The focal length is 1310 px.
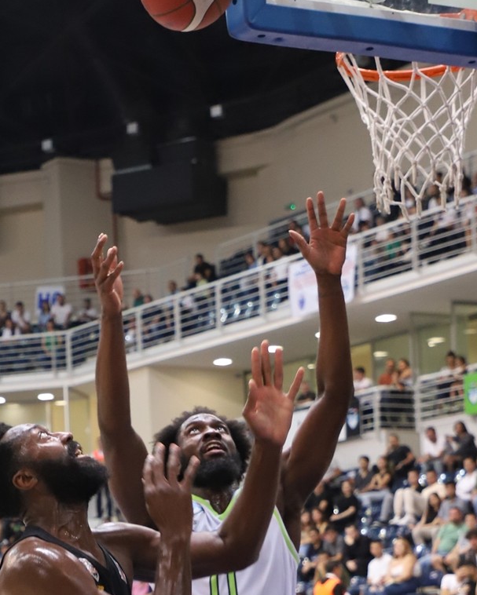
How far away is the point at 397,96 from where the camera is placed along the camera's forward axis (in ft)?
24.8

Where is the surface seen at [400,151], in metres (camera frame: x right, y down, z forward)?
(0.89, -0.80, 7.27)

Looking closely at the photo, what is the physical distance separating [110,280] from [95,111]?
24756 millimetres

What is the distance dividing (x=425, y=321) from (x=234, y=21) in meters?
18.9

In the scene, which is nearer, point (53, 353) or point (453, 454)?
point (453, 454)

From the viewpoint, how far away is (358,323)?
943 inches

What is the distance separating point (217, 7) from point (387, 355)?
66.0ft

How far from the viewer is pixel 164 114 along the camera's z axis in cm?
2838

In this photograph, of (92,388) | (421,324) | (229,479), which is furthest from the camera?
(92,388)

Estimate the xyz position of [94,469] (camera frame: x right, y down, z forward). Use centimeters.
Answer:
(-37, 44, 332)

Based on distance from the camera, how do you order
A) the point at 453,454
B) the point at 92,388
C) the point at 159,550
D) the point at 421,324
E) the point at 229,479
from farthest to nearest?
the point at 92,388, the point at 421,324, the point at 453,454, the point at 229,479, the point at 159,550

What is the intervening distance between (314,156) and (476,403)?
9.31 meters

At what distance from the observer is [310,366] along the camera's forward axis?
26867mm

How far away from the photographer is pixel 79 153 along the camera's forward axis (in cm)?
3087

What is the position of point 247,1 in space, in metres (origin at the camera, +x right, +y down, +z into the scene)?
(0.04, -1.16, 5.18)

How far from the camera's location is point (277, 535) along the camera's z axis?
14.3 feet

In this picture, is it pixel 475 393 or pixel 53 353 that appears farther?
pixel 53 353

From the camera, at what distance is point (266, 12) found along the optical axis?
521 cm

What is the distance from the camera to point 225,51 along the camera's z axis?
84.5 ft

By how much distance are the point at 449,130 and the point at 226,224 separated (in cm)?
2235

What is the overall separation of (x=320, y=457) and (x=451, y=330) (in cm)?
1893

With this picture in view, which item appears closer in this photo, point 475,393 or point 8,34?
point 475,393

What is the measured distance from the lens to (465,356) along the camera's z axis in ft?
76.0
